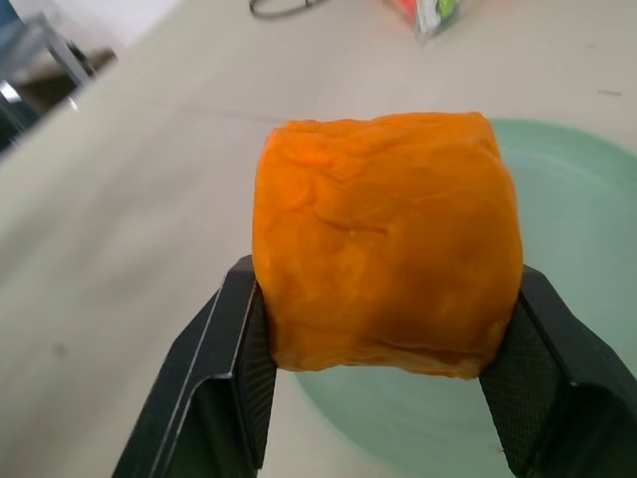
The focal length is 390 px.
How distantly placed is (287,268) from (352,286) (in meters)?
0.012

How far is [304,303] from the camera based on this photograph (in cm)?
6.9

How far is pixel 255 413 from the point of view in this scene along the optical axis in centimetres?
6.6

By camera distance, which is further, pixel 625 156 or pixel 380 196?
pixel 625 156

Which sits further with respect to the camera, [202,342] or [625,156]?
[625,156]

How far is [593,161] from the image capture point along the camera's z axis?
0.670 ft

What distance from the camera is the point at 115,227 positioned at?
0.347 metres

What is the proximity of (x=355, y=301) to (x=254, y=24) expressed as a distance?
542 mm

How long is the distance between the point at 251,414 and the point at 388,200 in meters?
0.042

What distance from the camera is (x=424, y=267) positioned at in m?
0.065

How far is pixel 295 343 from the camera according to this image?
2.88 inches

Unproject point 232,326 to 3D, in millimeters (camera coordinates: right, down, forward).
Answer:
(-13, 14, 64)

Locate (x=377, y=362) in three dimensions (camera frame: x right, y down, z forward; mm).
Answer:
(12, 24, 75)

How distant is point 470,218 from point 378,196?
1.6 cm

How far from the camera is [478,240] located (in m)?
0.066

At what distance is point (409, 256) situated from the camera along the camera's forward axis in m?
0.065

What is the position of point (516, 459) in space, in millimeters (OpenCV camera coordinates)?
(36, 39, 68)

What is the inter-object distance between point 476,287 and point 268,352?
0.039m

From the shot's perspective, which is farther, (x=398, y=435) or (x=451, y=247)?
(x=398, y=435)

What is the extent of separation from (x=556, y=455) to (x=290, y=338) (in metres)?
0.048

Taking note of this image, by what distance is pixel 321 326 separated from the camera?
7.0 cm
